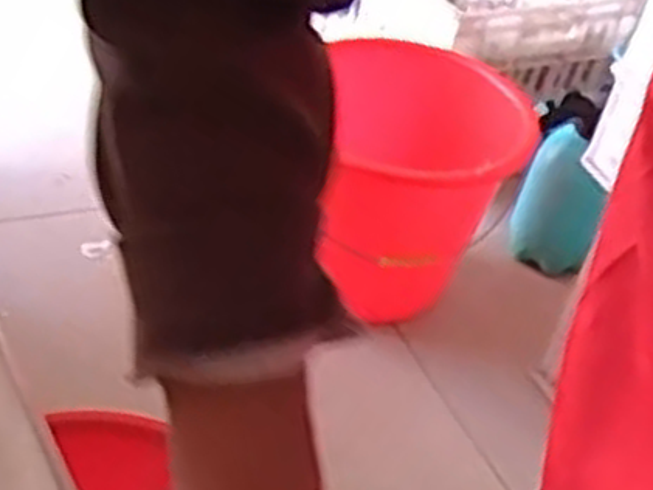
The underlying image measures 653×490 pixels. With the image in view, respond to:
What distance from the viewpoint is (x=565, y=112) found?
154.0cm

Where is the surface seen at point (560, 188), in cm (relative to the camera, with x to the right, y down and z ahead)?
(31.2, -7.5, 160.6)

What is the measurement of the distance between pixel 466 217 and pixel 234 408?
1.035 metres

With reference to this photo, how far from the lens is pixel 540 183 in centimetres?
160.4

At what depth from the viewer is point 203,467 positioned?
14.87 inches

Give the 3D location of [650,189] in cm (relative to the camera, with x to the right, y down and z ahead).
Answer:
(15.5, -2.6, 58.2)

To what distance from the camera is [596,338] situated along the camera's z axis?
619mm

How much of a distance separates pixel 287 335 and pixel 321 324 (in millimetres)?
16

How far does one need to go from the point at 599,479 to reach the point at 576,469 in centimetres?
2.1

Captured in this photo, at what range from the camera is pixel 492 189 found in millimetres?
1407

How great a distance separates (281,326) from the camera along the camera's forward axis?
15.25 inches

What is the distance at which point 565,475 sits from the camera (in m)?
0.627

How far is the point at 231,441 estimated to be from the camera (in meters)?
0.382

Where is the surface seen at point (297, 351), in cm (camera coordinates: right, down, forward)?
(-1.2, 3.8, 38.8)

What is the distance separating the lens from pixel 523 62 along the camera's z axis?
66.16 inches
